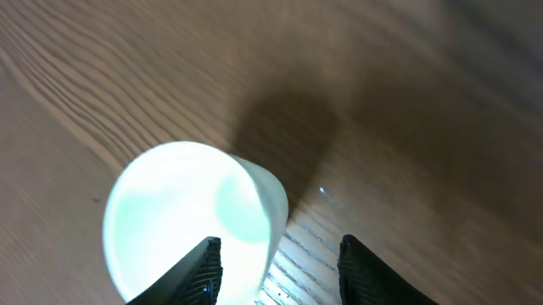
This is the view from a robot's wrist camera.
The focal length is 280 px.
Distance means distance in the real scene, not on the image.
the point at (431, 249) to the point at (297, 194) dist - 87 mm
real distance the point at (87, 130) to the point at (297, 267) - 203 mm
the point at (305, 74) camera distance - 187 mm
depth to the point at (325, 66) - 184 mm
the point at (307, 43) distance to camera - 187 mm
